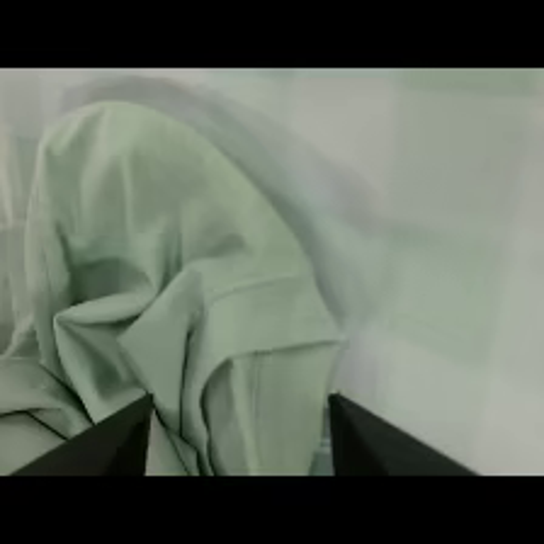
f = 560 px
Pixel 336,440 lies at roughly 18.7 cm from the camera.
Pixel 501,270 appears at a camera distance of 17.7 cm.
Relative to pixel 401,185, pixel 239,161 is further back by 4.4 cm.
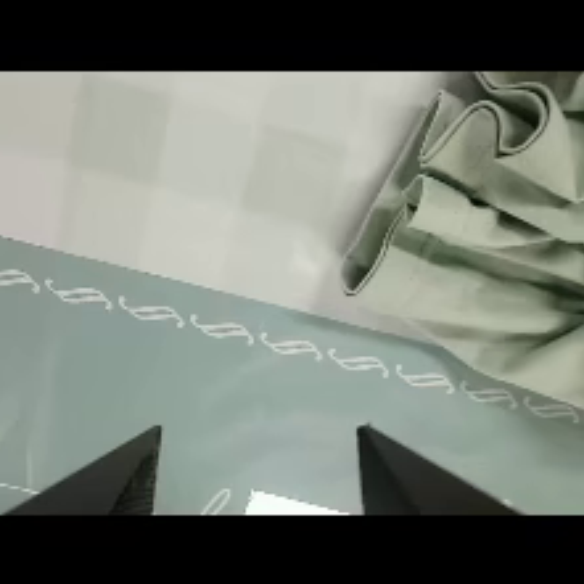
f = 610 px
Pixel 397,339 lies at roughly 32.2 cm from the camera.
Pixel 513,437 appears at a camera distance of 34.2 cm.
